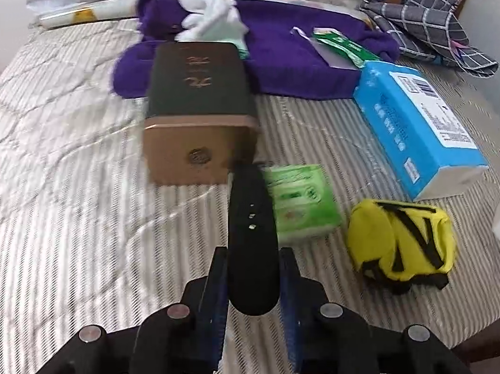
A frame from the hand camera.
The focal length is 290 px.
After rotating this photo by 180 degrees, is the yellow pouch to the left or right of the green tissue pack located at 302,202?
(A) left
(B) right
(A) left
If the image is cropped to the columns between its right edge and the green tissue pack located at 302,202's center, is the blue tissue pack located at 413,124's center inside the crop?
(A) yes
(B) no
(A) yes
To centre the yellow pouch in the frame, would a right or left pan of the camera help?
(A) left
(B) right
(B) right
